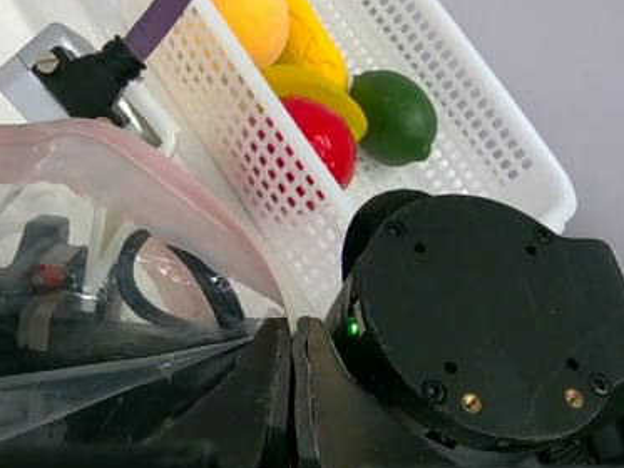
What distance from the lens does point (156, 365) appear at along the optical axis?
141 millimetres

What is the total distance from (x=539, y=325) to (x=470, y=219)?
0.026 m

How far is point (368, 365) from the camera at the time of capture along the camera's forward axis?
12.1 centimetres

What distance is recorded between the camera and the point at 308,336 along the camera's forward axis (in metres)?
0.130

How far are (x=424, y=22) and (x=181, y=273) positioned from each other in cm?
46.9

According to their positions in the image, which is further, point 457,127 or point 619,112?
point 619,112

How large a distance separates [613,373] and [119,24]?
0.444 meters

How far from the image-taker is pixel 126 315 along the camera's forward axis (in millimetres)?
146

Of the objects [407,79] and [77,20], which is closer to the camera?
[77,20]

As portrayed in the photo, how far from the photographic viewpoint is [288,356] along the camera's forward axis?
0.388 ft

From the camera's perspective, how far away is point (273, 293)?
0.491ft

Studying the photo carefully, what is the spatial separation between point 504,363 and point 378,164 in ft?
1.493

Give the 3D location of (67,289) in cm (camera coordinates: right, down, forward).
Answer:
(-5.5, 1.3, 14.6)

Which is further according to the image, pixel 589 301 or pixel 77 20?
pixel 77 20

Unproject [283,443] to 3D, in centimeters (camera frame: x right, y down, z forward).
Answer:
(-0.4, 2.6, 8.1)

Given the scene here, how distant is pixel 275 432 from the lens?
0.272ft

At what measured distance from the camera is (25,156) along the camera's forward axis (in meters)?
0.154

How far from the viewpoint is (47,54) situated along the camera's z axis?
0.506 feet

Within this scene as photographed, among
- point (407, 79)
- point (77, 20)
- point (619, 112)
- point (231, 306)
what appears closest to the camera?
point (231, 306)

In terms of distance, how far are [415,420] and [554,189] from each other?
44.4 cm

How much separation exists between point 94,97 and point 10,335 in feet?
0.195

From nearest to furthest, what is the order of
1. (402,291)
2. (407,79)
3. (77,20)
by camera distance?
(402,291)
(77,20)
(407,79)

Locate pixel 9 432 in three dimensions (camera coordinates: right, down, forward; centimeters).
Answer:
(-6.4, 4.2, 13.4)
